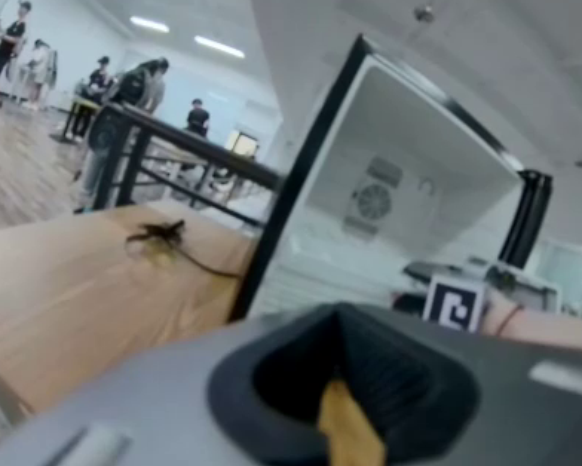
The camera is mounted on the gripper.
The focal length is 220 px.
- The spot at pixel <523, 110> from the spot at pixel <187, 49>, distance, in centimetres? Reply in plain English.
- The spot at pixel <523, 110> and the spot at pixel <187, 49> are 626.4 cm apart.
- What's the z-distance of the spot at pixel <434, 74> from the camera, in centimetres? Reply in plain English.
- The distance from the camera to the spot at pixel <434, 74> is 221.7 cm.
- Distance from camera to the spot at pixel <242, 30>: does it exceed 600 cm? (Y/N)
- N
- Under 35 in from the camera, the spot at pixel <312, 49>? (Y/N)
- N
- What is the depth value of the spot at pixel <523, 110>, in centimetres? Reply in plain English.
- In camera coordinates, the spot at pixel <523, 110> has a depth of 180.1 cm.
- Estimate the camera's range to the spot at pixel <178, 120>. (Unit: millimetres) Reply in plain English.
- Relative to the camera, the spot at pixel <178, 120> sits at a depth of 4159 mm.
